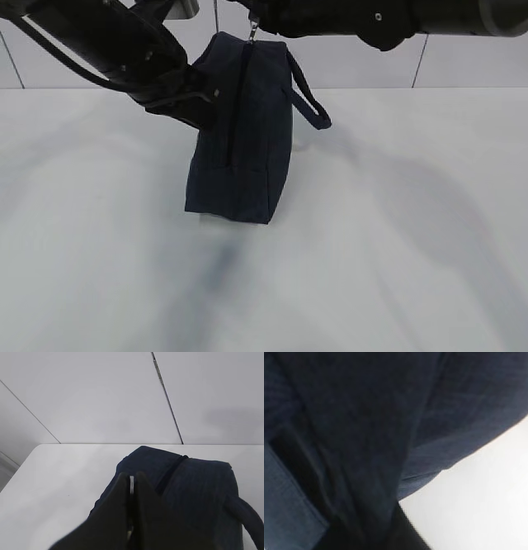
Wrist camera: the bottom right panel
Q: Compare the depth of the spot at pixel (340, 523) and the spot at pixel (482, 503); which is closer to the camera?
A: spot at pixel (340, 523)
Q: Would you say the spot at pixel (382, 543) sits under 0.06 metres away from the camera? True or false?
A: false
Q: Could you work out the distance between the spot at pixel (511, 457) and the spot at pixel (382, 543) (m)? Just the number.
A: 0.259
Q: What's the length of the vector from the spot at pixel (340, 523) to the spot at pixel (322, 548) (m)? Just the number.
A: 0.012
